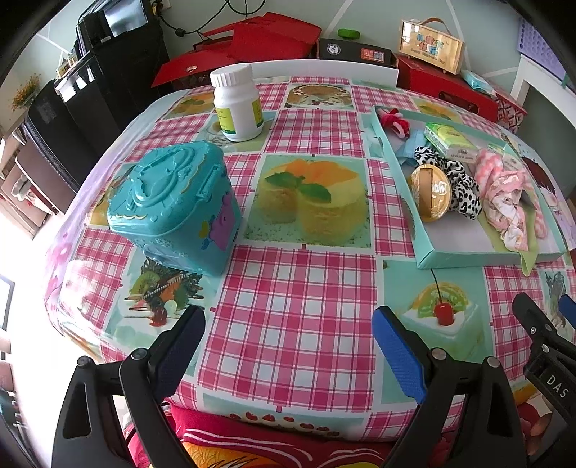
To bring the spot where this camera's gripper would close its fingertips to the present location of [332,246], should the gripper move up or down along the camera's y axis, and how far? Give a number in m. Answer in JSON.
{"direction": "up", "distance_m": 0.036}

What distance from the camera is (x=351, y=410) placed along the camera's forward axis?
112 mm

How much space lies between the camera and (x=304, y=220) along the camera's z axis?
0.196m

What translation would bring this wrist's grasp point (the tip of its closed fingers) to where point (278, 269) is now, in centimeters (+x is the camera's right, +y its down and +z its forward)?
(-0.7, -1.7, 4.5)

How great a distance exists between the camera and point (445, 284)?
5.93 inches

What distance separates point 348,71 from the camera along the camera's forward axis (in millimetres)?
378

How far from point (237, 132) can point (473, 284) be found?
31.2 centimetres

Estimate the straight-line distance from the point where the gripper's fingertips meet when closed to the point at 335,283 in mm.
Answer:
51

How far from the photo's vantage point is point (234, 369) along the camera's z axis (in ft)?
0.440

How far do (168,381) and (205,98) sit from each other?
48.3cm

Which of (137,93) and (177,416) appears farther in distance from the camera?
(137,93)

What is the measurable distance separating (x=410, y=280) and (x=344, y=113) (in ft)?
0.868

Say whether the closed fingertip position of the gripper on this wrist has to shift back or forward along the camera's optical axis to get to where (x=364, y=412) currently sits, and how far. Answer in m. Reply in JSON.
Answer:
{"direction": "back", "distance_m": 0.020}

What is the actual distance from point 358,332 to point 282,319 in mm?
55

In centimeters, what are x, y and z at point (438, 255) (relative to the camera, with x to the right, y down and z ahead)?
(11.4, 0.6, 13.8)

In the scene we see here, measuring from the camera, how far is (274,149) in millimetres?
249

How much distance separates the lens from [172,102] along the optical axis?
0.381 m

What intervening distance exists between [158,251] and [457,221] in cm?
27.2

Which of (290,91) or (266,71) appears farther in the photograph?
(266,71)

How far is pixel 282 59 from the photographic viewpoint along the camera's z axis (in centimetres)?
38.6

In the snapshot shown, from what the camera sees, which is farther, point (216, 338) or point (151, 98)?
point (151, 98)

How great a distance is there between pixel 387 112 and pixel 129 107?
0.741 m

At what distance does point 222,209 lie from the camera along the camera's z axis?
153mm

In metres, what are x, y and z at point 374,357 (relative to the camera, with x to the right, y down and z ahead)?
(0.061, 0.076, 0.131)

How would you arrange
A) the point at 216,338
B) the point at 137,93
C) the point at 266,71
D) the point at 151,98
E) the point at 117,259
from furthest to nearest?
the point at 151,98, the point at 137,93, the point at 266,71, the point at 117,259, the point at 216,338

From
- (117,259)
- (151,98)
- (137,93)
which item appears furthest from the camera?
(151,98)

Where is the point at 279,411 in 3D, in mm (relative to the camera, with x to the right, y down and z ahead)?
(-5, 108, 117)
